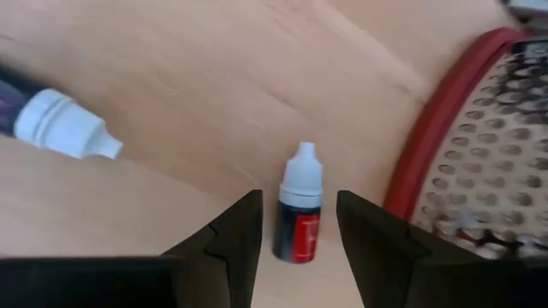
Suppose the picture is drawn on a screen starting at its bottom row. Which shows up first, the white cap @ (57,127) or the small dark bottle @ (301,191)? The small dark bottle
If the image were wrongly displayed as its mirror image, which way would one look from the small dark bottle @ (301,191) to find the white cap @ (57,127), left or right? Right
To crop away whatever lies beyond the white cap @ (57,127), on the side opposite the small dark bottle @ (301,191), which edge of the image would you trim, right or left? Left
